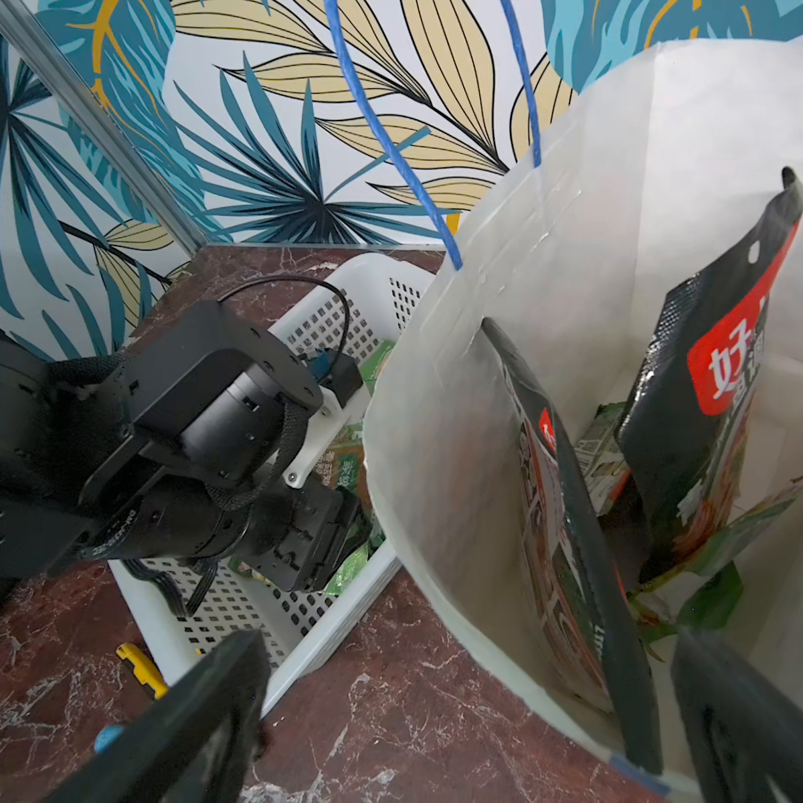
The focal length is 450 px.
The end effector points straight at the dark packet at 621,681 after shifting 4.6 centimetres to the right and 4.4 centimetres down.
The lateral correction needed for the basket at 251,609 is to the left.
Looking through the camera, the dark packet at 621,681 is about 13.5 centimetres away.
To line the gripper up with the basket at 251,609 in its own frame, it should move 19.2 centimetres to the left and 25.0 centimetres down.
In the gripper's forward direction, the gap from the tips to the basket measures 21.5 centimetres.
